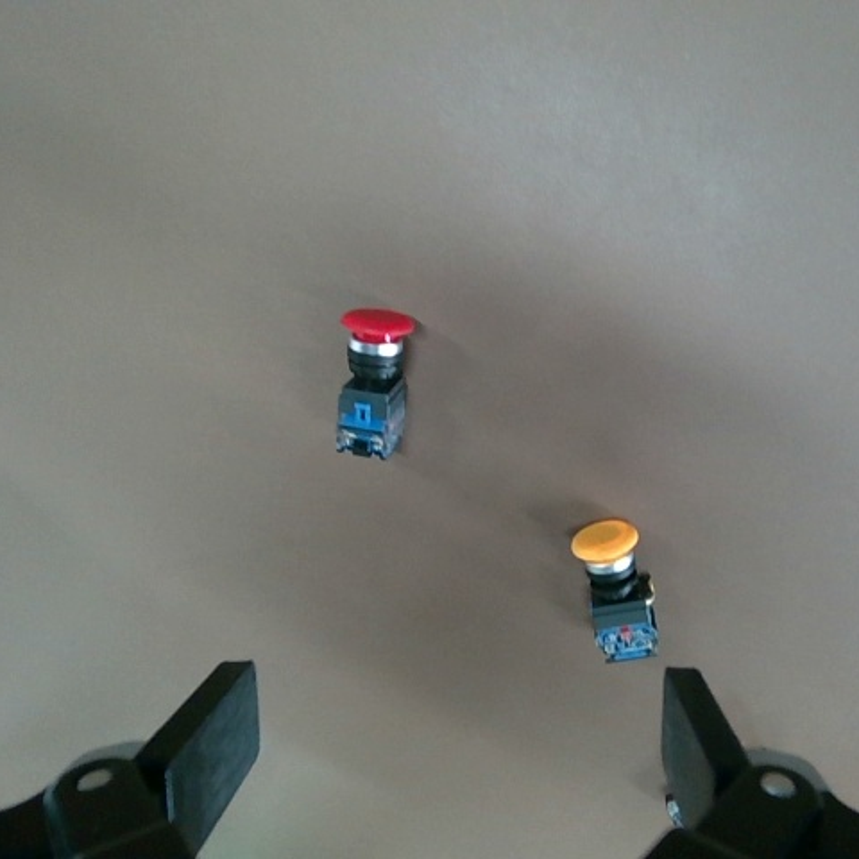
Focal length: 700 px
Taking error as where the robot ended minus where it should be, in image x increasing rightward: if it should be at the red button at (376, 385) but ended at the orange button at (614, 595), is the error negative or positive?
positive
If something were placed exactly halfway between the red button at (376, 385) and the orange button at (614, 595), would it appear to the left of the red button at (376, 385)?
no
